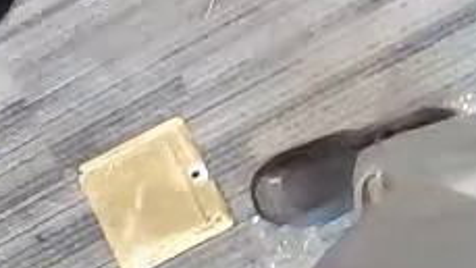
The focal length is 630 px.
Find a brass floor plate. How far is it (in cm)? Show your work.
Location: (154, 196)
Opposite edges: (126, 142), (181, 251)
Size in the image = sqrt((181 - 126)**2 + (251 - 142)**2) = 122 px
Real size ~ 11.4 cm
Depth = focal length * real size / size in the image = 630 * 11.4 / 122 = 58.9 cm
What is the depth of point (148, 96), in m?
0.603
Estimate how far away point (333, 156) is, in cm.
54.8
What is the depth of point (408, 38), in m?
0.571
